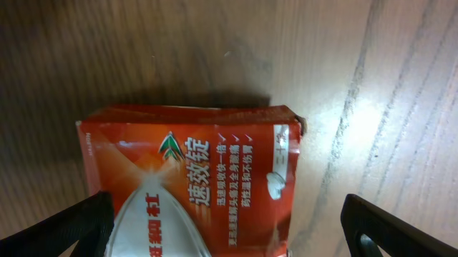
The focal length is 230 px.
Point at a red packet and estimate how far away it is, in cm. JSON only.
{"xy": [193, 165], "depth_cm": 9.0}
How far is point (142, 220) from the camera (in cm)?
9.7
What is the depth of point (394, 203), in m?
0.144
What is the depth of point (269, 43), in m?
0.112
